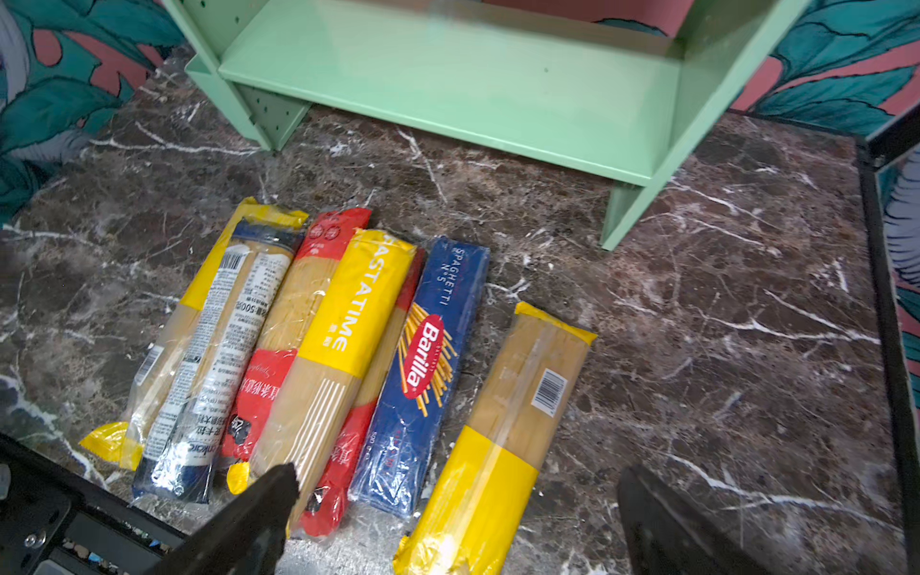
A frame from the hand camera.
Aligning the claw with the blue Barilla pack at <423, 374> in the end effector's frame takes 1.1 in to the left and 4.7 in down.
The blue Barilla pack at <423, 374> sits 8.8 in from the gripper's fingertips.
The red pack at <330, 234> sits 13.7 in from the gripper's fingertips.
